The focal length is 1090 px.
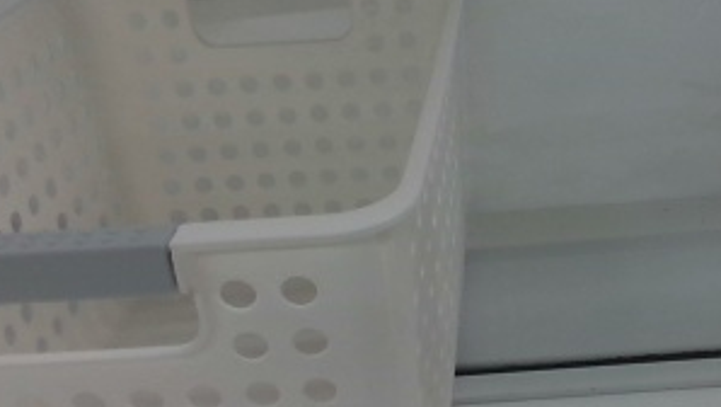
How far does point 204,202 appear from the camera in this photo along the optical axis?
20.61 inches

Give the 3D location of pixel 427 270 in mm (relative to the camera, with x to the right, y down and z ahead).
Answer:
(17, 17, 287)

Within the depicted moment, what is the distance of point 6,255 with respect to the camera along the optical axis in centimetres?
25.0

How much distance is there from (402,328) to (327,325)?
18mm

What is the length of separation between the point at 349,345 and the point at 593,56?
0.28m

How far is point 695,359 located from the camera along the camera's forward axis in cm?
41.4

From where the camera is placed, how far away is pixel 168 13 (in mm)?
481

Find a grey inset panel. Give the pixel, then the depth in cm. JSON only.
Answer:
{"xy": [630, 291], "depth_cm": 45.7}

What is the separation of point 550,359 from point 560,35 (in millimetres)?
155

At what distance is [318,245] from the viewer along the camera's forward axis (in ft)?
0.81

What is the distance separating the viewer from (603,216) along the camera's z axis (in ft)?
1.68

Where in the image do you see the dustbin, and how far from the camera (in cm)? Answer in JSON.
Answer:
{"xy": [97, 325], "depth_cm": 46.1}

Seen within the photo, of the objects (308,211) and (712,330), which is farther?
(308,211)

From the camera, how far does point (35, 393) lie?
0.920 feet

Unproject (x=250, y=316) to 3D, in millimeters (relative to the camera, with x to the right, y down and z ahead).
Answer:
(-25, 26, 257)

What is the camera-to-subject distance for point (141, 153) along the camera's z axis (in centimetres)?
51.5

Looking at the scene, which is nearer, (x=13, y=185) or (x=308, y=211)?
(x=13, y=185)

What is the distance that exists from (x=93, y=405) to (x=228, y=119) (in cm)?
23.6
